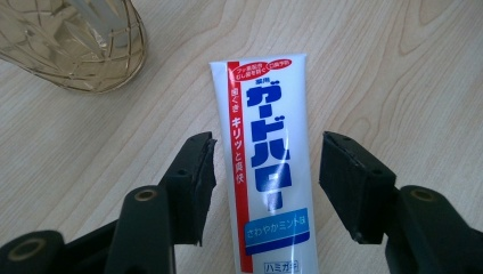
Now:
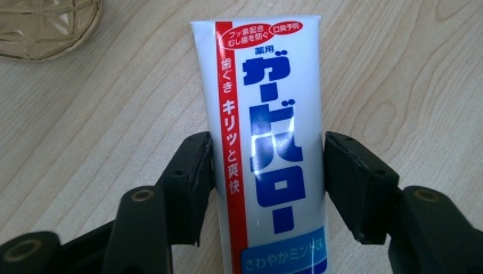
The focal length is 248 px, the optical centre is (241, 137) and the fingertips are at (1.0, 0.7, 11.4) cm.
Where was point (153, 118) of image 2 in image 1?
[181, 132]
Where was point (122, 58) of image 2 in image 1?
[159, 89]
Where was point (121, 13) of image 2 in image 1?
[159, 57]
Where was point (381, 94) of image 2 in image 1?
[357, 112]
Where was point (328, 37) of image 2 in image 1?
[314, 69]
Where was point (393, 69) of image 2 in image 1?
[366, 92]
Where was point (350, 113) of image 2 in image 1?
[333, 127]
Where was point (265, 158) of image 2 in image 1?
[262, 157]
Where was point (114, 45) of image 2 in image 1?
[153, 80]
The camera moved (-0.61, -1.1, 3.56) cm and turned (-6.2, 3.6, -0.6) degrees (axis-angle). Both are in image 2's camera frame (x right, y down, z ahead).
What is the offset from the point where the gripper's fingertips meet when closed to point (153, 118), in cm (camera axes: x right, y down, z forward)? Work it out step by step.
Match in image 1: (181, 132)
Lens distortion: small
Corrected for the turn = (181, 132) rotated by (6.2, -3.6, 0.6) degrees = (164, 104)
Shift in y = 104 - 118 = -14 px
Pixels from centre = 104 - 137 = -33 px
Depth = (focal length · move down - pixels from centre · move ahead) / shift = (248 · (-1.1) - (-33) · 3.56) / (-14) = (-272.8 - (-117.48)) / (-14) = -155.32 / (-14) = 11.1 cm
Right of the camera = (x - centre x) · depth / focal length = (153 - 241) · 11.1 / 248 = -3.9 cm
Down from the camera = (y - centre y) · depth / focal length = (118 - 137) · 11.1 / 248 = -0.9 cm
From the fingertips = (right, down, depth) - fingertips = (-3.9, -0.9, 11.1) - (1.0, 0.7, 11.4) = (-4.9, -1.6, -0.3) cm
Is that point where the fingertips would close? maybe
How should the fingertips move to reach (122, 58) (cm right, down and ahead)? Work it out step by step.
Match in image 1: (159, 89)
Lens distortion: small
Corrected for the turn = (159, 89) rotated by (6.2, -3.6, 0.6) degrees = (139, 58)
Shift in x = 139 - 122 = 17 px
Pixels from centre = 139 - 241 = -102 px
Depth = (focal length · move right - pixels from centre · move ahead) / shift = (248 · (-0.61) - (-102) · 3.56) / 17 = (-151.28 - (-363.12)) / 17 = 211.84 / 17 = 12.5 cm
Right of the camera = (x - centre x) · depth / focal length = (122 - 241) · 12.5 / 248 = -6.0 cm
Down from the camera = (y - centre y) · depth / focal length = (58 - 137) · 12.5 / 248 = -4.0 cm
From the fingertips = (right, down, depth) - fingertips = (-6.0, -4.0, 12.5) - (1.0, 0.7, 11.4) = (-7.0, -4.7, 1.1) cm
Is that point where the fingertips would close? no
